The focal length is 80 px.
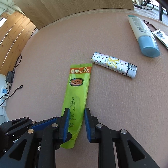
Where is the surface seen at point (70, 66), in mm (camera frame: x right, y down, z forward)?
(-26, -34, 151)

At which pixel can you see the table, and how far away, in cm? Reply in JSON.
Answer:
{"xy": [45, 67], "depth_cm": 18.5}

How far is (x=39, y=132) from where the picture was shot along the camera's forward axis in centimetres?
5.9

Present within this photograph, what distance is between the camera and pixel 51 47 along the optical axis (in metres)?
0.20

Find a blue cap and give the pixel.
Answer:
(148, 46)

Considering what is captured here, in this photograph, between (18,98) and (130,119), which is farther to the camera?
(18,98)

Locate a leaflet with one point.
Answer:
(166,41)

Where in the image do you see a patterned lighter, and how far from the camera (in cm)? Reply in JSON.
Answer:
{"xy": [113, 64], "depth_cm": 11.1}

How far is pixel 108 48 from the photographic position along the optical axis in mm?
130

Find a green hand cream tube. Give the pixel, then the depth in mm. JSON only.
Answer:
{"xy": [77, 93], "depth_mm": 116}

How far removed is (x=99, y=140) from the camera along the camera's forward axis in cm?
6.0

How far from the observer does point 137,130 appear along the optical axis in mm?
78

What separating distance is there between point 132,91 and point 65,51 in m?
0.16

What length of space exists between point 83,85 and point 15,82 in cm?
34.0

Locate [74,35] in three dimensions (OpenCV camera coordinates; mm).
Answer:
(-22, -123, 177)

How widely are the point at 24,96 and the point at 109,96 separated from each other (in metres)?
0.24

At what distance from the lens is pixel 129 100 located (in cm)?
9.6

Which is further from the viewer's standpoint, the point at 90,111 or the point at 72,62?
the point at 72,62

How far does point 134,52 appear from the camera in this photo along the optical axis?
10.9 centimetres

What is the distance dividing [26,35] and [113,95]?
61.4 cm

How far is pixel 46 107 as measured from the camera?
0.486 feet

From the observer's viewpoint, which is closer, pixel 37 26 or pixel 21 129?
pixel 21 129
